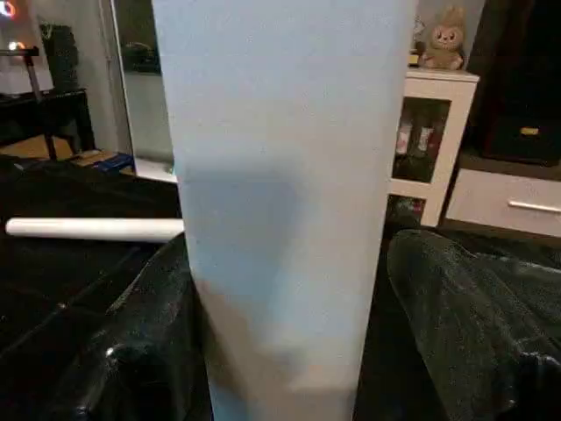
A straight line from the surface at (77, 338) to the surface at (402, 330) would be 32 cm long.
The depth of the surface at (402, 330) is 35 cm.
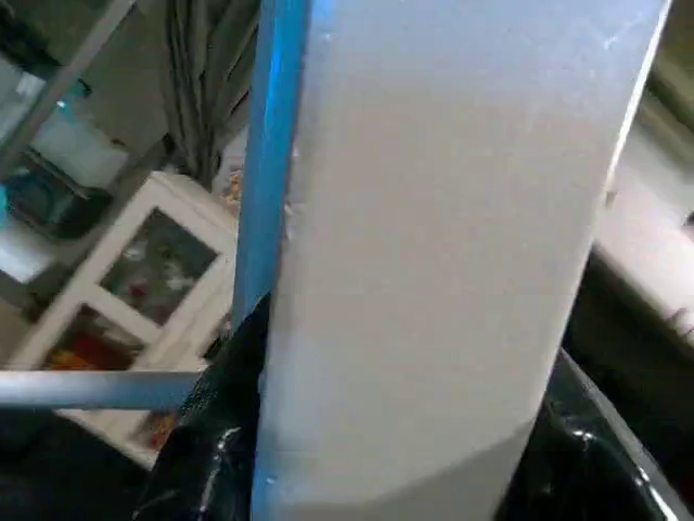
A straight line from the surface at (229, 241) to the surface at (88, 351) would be 55 cm long.
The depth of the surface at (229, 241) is 124 cm.
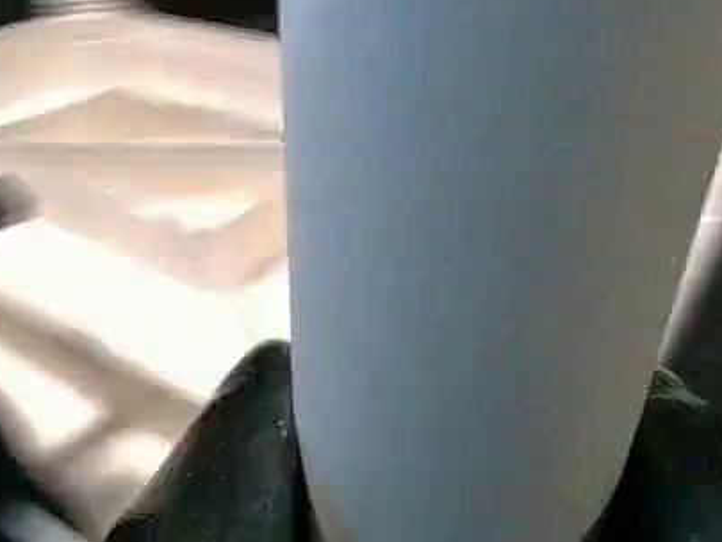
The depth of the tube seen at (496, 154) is 5 cm.
